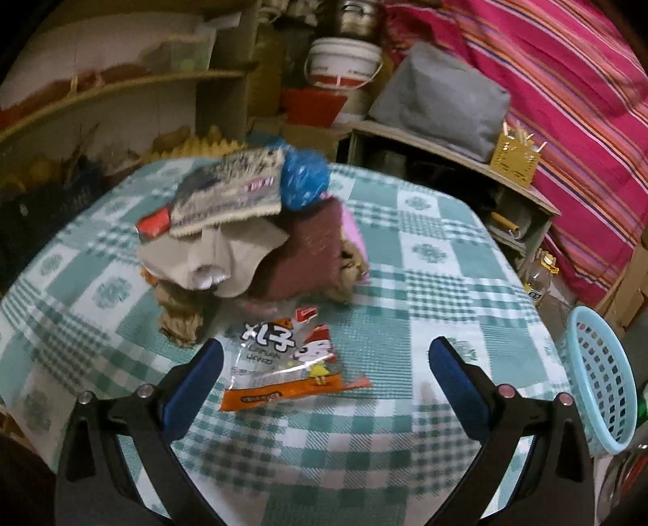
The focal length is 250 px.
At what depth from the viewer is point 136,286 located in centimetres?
18.8

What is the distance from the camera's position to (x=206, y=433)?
0.114m

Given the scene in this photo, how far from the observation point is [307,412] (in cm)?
13.8

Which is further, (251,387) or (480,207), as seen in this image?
(480,207)

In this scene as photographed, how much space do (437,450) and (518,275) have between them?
860mm

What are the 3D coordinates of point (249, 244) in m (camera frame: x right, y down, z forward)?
(-0.051, -0.014, 0.164)

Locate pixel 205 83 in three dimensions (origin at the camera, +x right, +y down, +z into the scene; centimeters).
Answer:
(-44.1, -67.2, 66.0)

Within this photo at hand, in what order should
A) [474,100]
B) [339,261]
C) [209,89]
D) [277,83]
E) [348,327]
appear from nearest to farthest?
[339,261] → [348,327] → [474,100] → [209,89] → [277,83]

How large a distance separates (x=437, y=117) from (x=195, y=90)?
0.890 metres

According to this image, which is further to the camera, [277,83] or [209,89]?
[277,83]

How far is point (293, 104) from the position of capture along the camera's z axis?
695 millimetres

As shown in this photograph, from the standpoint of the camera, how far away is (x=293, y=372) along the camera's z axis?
0.120 m

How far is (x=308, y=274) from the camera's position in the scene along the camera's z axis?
0.545ft

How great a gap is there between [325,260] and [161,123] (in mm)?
893

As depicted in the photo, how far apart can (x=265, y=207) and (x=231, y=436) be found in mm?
145

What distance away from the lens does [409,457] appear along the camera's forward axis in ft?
0.377

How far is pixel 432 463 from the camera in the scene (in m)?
0.110
